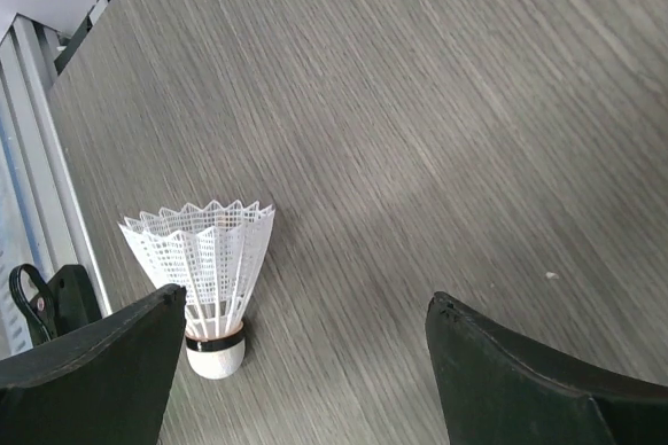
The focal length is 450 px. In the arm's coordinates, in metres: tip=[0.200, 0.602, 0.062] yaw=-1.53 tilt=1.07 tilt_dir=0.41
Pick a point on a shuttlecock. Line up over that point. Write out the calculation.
Shuttlecock: pixel (209, 250)
Where the gripper would land: (357, 296)
Offset right in the picture ≈ -0.039 m
Offset up in the picture ≈ 0.018 m
Picture right, in the arm's axes = (cos(yaw), sin(yaw)) = (cos(-1.53), sin(-1.53)) = (0.041, -0.999)
Picture up, in the arm's axes = (-sin(yaw), cos(yaw)) = (0.999, 0.041)
Move = offset right × picture right + offset up × picture up = -0.039 × (0.041, -0.999) + 0.018 × (0.999, 0.041) = (0.016, 0.040) m
Goal = tip + move = (0.200, 0.602) + (0.016, 0.040) = (0.216, 0.642) m
Length of the move = √(0.016² + 0.040²) = 0.043 m
Already lined up (within 0.02 m)? 0.043 ≥ 0.02, so no
